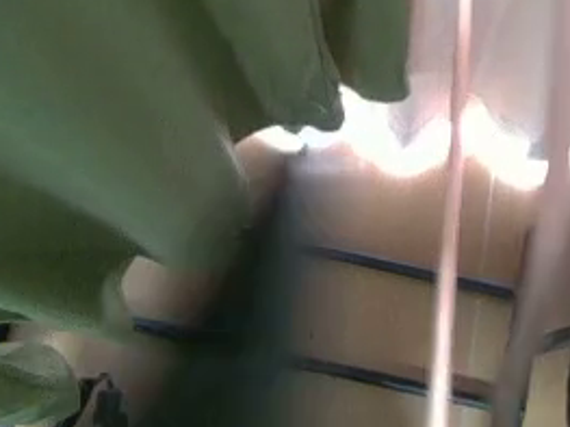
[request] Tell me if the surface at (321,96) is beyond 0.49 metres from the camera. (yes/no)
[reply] yes
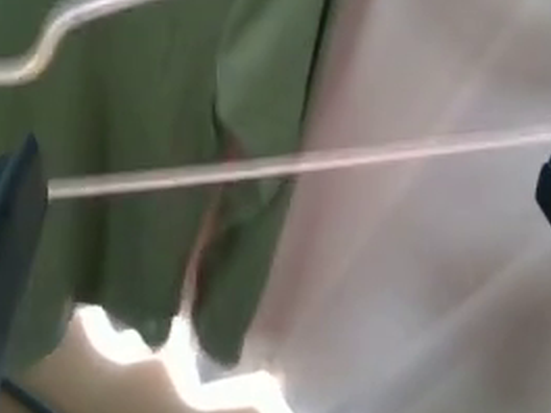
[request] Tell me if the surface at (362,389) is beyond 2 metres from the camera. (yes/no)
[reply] no
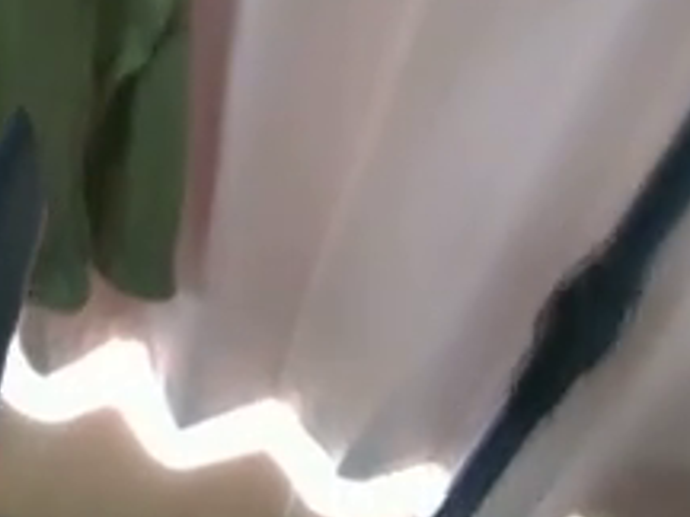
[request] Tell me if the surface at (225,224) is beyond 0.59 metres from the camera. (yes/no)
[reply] yes
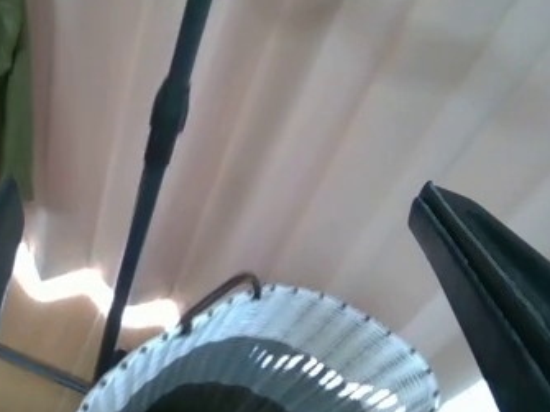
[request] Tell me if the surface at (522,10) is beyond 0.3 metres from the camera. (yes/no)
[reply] yes
